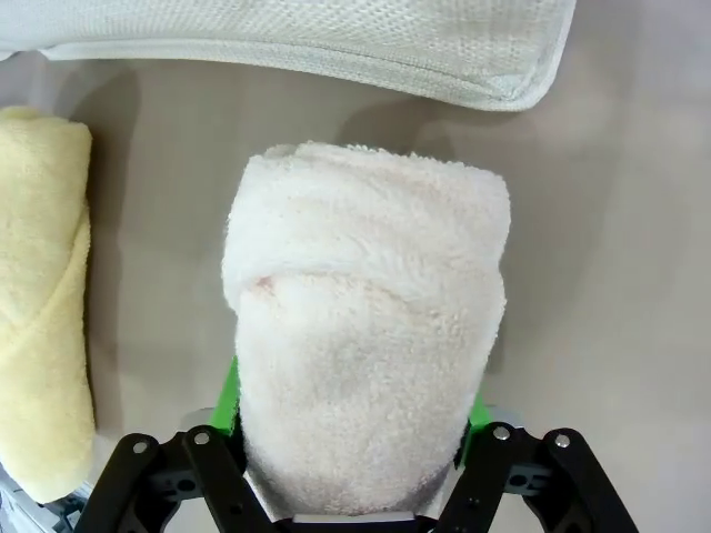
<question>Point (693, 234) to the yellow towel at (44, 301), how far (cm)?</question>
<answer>about 27.7 cm</answer>
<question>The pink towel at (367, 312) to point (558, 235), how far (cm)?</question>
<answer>about 8.8 cm</answer>
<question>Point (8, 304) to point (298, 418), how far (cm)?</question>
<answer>about 15.3 cm</answer>
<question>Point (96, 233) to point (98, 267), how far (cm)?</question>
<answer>about 1.8 cm</answer>
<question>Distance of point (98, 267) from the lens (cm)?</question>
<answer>about 18.3 cm</answer>
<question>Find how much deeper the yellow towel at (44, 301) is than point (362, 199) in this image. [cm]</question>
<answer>about 6.3 cm</answer>
